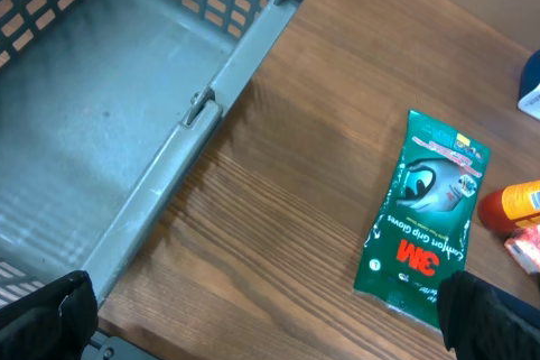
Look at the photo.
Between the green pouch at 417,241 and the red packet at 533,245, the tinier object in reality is the red packet.
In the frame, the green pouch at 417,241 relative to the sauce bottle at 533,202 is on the left.
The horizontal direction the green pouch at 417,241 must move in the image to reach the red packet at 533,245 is right.
